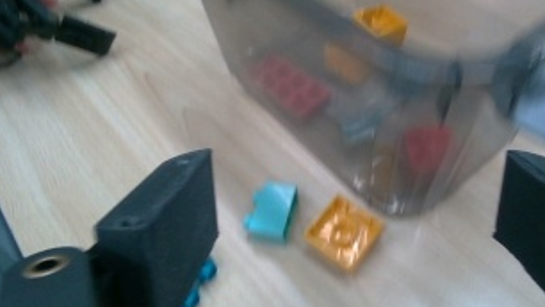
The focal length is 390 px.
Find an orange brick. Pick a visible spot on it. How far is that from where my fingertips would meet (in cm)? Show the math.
Where the fingertips would meet: at (355, 170), depth ≈ 11.2 cm
Orange brick: at (346, 232), depth ≈ 21.0 cm
Ahead = object depth - fingertip depth = 21.0 - 11.2 = 9.8 cm
Right of the fingertips ≈ 0.3 cm
Down from the fingertips ≈ 4.0 cm
Straight-line distance = √(ahead² + right² + down²) = √(9.8² + 0.3² + 4.0²) = 10.6 cm
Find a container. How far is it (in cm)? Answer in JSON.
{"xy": [446, 75], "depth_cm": 11.1}
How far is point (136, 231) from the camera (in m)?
0.06
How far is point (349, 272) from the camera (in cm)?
20.4
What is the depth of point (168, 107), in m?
0.29
